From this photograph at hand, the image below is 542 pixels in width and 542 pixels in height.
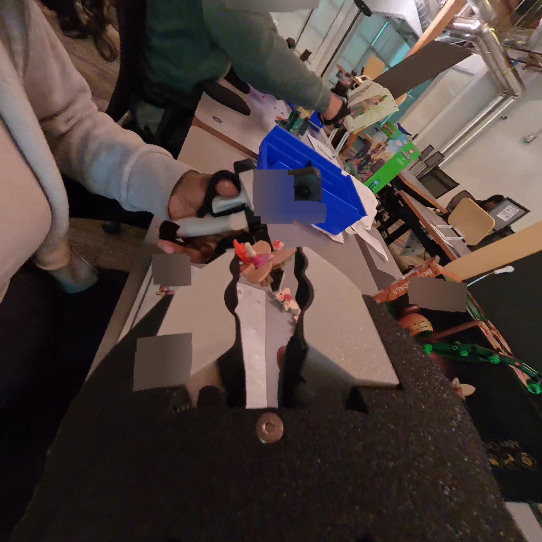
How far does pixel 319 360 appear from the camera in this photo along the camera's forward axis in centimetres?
6.8

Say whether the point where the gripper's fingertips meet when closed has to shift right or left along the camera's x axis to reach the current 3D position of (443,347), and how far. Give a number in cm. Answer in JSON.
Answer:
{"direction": "right", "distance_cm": 19.8}

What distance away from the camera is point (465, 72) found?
4453 mm

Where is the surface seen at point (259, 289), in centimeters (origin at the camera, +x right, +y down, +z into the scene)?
(-2.0, 3.2, 38.4)

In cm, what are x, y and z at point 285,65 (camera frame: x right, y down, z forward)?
(4.0, -57.7, 63.7)

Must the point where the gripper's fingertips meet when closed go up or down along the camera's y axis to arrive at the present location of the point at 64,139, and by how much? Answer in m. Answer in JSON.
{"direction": "up", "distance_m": 0.148}

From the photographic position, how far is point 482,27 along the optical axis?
11.008 feet

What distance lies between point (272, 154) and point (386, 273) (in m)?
0.51

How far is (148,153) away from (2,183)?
151mm

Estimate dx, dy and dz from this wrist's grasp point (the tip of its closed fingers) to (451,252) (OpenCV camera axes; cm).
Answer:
(129.8, -12.3, 149.2)

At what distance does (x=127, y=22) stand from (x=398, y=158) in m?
0.95

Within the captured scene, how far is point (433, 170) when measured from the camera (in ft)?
9.42

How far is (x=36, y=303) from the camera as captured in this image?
28.8 cm

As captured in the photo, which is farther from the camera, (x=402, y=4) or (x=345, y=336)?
(x=402, y=4)

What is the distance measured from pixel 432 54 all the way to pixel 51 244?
1.43 meters

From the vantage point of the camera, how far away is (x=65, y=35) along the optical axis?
1876 millimetres

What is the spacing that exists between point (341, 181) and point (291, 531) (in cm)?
81.0

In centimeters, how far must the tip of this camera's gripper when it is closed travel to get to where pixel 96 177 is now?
28.4

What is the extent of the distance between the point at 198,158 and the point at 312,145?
810 millimetres

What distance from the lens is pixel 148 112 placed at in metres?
0.79

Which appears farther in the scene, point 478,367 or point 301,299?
point 478,367

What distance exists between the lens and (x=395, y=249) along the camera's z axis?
2.76 meters

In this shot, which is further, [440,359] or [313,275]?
[440,359]

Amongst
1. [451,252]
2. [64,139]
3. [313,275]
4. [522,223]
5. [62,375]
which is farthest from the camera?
[522,223]

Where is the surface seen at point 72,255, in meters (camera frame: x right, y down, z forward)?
(-0.276, -0.021, 0.316)

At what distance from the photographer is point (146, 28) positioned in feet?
2.08

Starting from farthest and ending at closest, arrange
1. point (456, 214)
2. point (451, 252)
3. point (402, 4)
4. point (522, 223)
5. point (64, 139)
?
point (402, 4)
point (522, 223)
point (456, 214)
point (451, 252)
point (64, 139)
